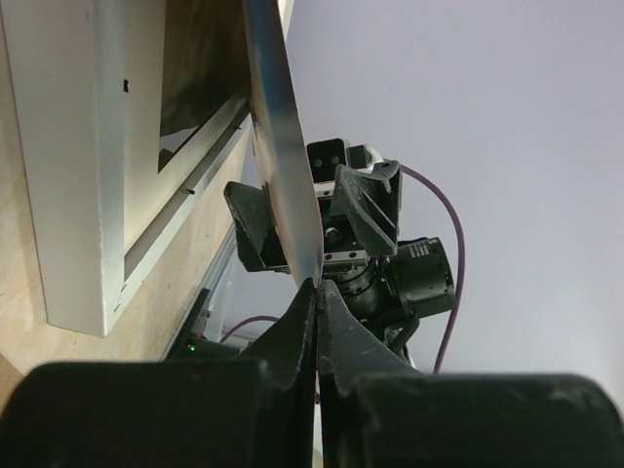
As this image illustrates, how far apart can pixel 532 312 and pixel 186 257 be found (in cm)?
66.2

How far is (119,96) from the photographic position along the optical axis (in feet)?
0.45

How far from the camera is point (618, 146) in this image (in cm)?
61.9

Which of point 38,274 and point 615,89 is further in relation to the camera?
point 615,89

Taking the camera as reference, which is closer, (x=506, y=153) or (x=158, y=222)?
(x=158, y=222)

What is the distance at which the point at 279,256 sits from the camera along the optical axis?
0.34 meters

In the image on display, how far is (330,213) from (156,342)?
0.20 m

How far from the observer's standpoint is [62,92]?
0.12 meters

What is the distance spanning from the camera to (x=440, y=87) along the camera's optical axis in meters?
0.60

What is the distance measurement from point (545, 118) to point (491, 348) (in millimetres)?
455

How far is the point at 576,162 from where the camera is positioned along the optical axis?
63.7cm

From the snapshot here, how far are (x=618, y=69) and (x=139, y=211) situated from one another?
26.09 inches

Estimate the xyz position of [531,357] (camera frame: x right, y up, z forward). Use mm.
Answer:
(442, -248, 834)

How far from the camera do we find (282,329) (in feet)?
0.32

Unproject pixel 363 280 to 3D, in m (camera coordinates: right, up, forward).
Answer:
(0.047, -0.042, 0.383)

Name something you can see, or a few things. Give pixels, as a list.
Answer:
- sheet (284,146)

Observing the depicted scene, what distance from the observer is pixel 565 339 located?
807mm

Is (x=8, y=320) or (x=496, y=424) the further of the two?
(x=8, y=320)
